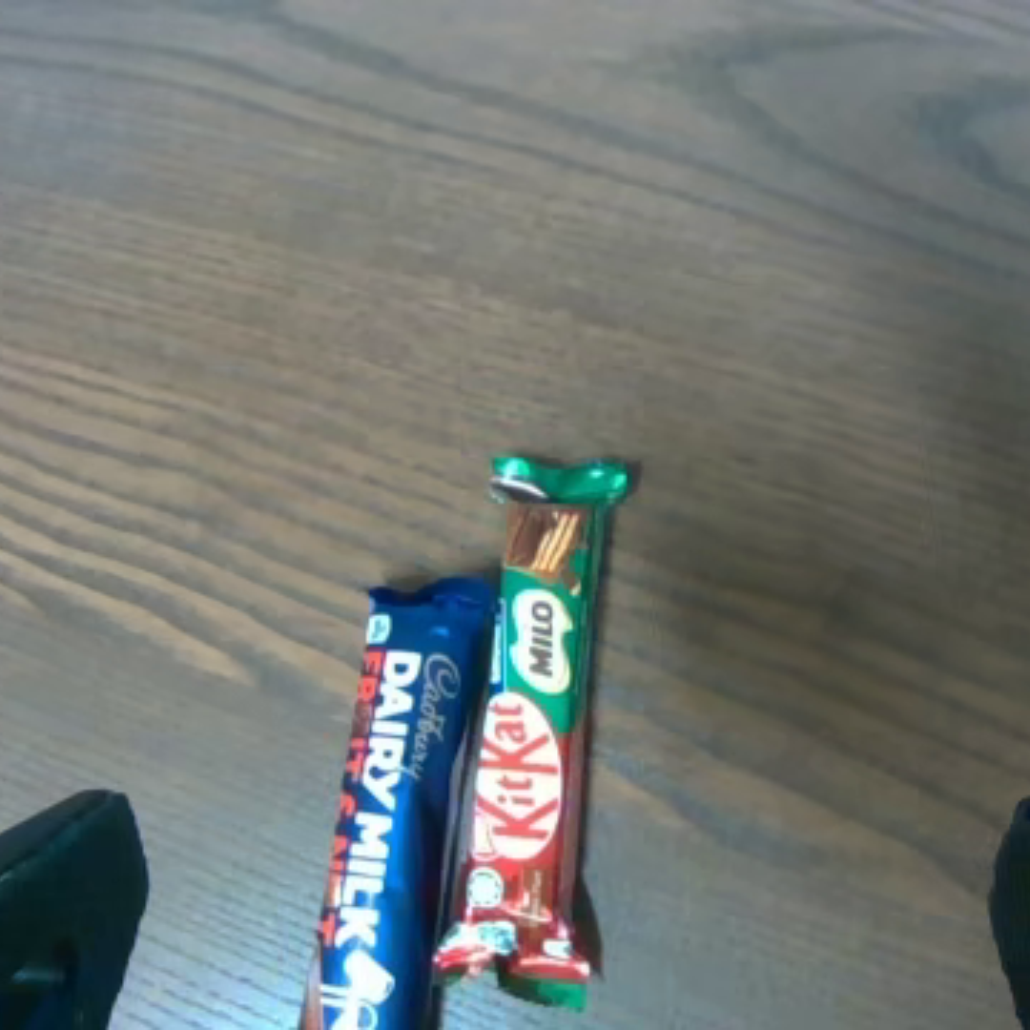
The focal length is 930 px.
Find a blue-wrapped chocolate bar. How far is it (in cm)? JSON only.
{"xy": [427, 625], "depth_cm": 25.1}
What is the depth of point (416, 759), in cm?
23.8
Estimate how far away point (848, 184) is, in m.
0.311
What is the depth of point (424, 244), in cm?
31.7
